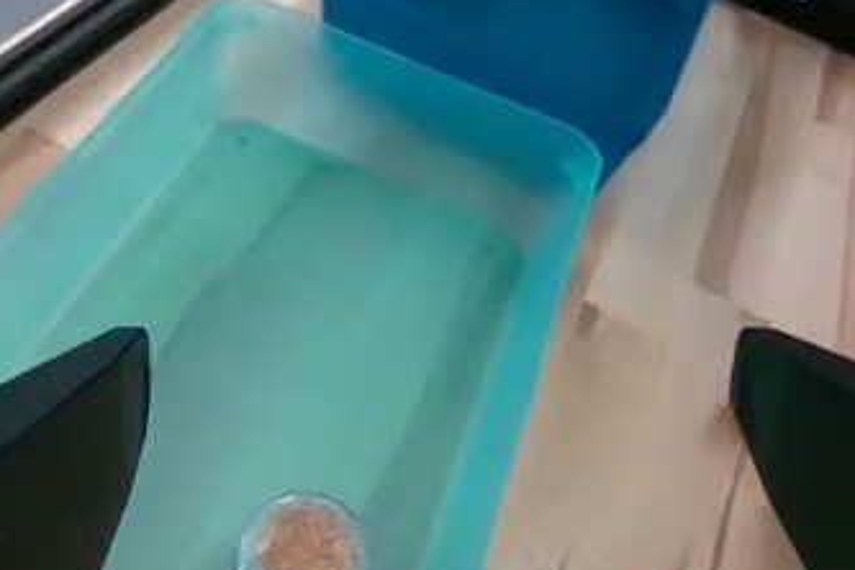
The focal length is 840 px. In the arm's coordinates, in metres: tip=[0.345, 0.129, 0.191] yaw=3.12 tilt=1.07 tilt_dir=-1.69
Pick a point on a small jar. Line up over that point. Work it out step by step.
Small jar: pixel (296, 555)
Going straight down, the gripper lands: below the picture
Error right in the picture ≈ -0.004 m
Error up in the picture ≈ 0.023 m
Picture right, in the arm's axes = (cos(yaw), sin(yaw)) = (cos(3.12), sin(3.12)) = (-1.000, 0.022)
Picture up, in the arm's axes = (-sin(yaw), cos(yaw)) = (-0.022, -1.000)
Move = error right × picture right + error up × picture up = -0.004 × (-1.000, 0.022) + 0.023 × (-0.022, -1.000) = (0.003, -0.023) m
Goal = tip + move = (0.345, 0.129) + (0.003, -0.023) = (0.348, 0.106) m
Distance to move = √(0.003² + (-0.023)²) = 0.023 m
Lined up to begin with (within 0.02 m)? 0.023 ≥ 0.02, so no
